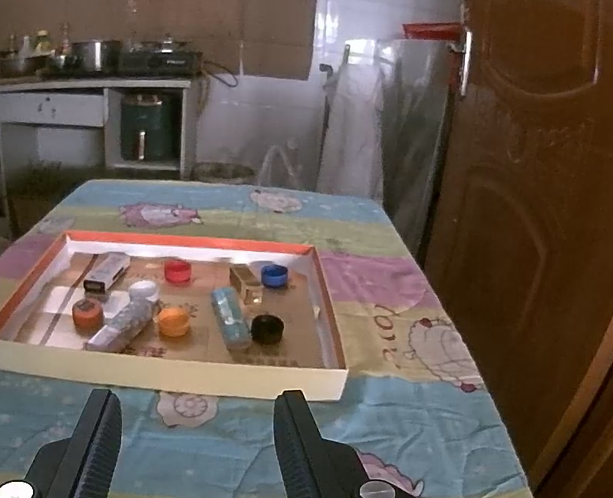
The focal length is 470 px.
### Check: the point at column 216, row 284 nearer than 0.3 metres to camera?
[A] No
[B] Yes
A

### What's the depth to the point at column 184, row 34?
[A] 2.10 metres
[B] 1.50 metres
A

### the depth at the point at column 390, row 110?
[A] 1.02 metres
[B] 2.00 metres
B

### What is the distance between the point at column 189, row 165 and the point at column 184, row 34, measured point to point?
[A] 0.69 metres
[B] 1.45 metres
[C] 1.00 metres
A

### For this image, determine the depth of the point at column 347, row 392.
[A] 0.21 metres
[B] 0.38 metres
B

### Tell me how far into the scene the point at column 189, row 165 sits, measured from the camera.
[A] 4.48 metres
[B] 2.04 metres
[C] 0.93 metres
B

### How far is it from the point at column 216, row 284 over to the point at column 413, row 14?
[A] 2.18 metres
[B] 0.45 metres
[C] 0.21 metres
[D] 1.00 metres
A

